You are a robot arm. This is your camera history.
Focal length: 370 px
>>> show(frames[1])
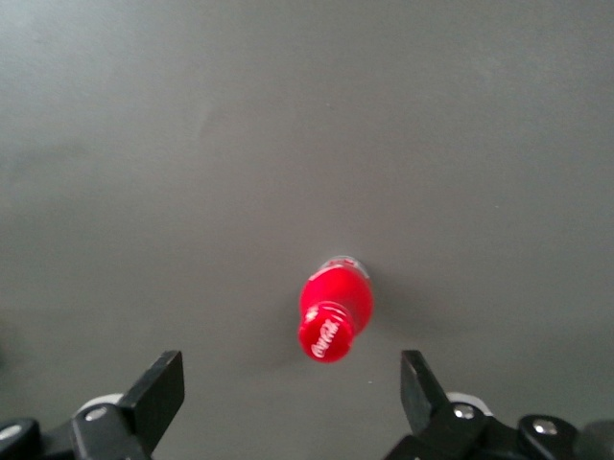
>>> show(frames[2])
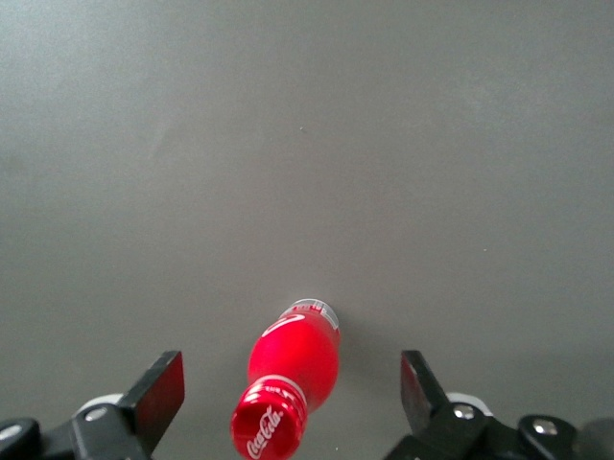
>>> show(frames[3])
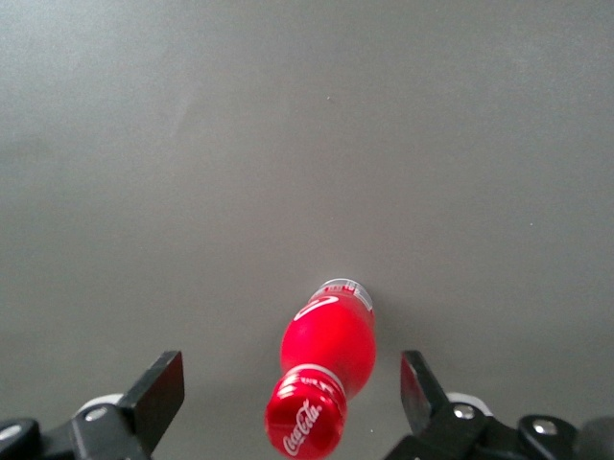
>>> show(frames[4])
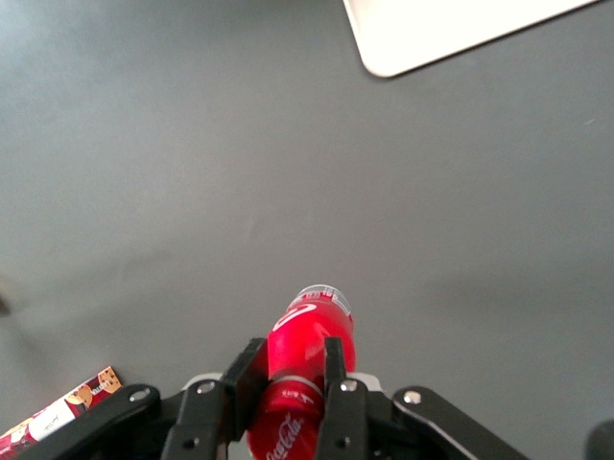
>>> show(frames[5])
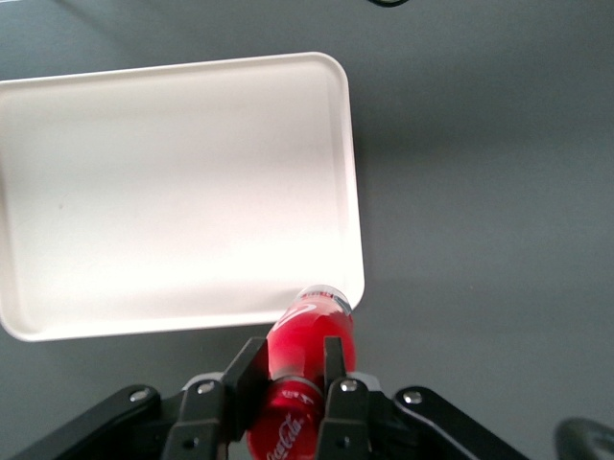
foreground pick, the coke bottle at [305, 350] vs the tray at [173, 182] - The coke bottle.
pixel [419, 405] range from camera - 10 cm.
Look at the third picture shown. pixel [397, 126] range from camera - 30 cm.
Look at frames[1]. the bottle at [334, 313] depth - 18 cm.
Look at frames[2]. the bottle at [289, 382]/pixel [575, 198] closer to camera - The bottle at [289, 382].
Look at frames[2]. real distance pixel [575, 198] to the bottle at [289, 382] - 30 cm.
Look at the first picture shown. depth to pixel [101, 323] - 40 cm.
